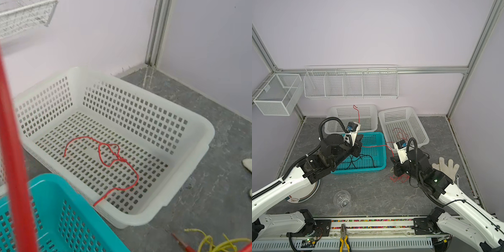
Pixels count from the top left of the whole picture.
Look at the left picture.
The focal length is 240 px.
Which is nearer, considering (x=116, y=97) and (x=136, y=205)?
(x=136, y=205)

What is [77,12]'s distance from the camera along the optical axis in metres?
0.597

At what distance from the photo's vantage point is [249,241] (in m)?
0.468

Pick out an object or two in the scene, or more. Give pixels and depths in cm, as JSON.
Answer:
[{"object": "white basket", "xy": [208, 132], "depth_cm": 48.1}]

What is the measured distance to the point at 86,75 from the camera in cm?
60.3

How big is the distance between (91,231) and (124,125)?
299 mm

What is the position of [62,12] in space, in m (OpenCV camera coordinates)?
(-0.152, -0.254, 0.564)

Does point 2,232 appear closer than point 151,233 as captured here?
Yes

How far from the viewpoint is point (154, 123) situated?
21.75 inches

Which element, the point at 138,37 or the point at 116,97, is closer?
the point at 116,97

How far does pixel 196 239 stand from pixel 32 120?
1.254 ft

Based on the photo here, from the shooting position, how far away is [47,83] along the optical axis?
0.542m

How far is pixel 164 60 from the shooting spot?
2.863 ft

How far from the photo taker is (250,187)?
549 millimetres

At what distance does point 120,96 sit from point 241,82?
13.39 inches

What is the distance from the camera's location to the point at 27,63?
0.560 meters

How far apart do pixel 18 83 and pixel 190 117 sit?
0.392 meters

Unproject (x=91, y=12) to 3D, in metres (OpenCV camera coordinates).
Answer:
(-0.092, -0.271, 0.623)
